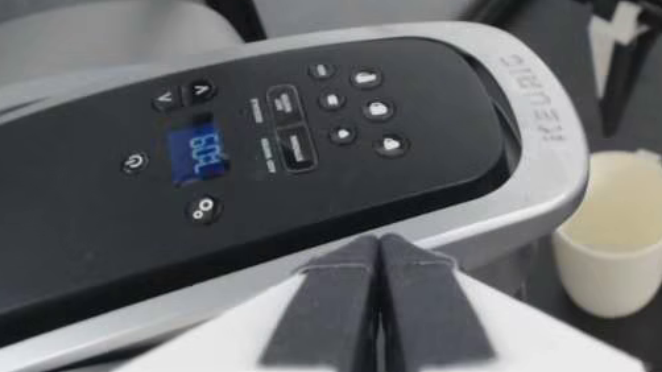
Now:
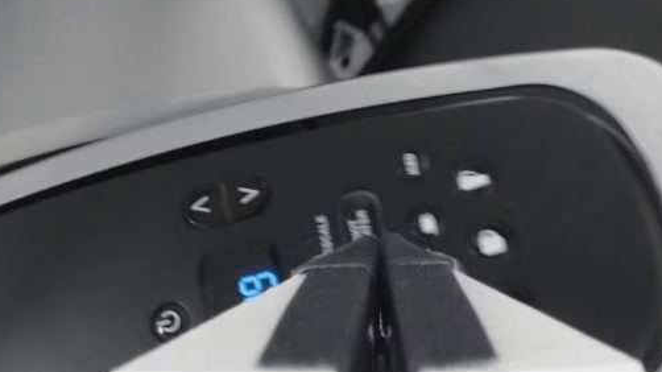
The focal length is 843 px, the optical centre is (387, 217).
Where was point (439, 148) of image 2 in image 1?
[342, 63]
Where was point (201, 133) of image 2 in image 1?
[170, 66]
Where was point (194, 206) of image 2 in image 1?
[160, 98]
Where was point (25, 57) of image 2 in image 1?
[43, 47]
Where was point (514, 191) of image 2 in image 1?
[395, 85]
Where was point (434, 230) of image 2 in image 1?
[336, 103]
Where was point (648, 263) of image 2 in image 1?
[492, 123]
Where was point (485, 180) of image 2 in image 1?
[374, 76]
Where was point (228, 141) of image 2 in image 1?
[190, 68]
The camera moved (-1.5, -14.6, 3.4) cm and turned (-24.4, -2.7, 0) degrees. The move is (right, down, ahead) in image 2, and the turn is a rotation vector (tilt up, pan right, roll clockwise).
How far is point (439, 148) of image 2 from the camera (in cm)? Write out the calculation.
In image 1: (342, 63)
Lens distortion: small
Corrected for the turn = (342, 63) rotated by (24.4, 2.7, 0) degrees = (377, -367)
Parallax in y = -367 - 148 = -515 px
Pixels from centre = -367 - 217 = -584 px
Depth = (focal length · move down - pixels from centre · move ahead) / parallax = (843 · (-14.6) - (-584) · 3.4) / (-515) = (-12307.8 - (-1985.6)) / (-515) = -10322.2 / (-515) = 20.0 cm
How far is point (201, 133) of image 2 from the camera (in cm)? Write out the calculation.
In image 1: (170, 66)
Lens distortion: small
Corrected for the turn = (170, 66) rotated by (24.4, 2.7, 0) degrees = (175, -359)
Parallax in y = -359 - 133 = -492 px
Pixels from centre = -359 - 217 = -576 px
Depth = (focal length · move down - pixels from centre · move ahead) / parallax = (843 · (-14.6) - (-576) · 3.4) / (-492) = (-12307.8 - (-1958.4)) / (-492) = -10349.4 / (-492) = 21.0 cm
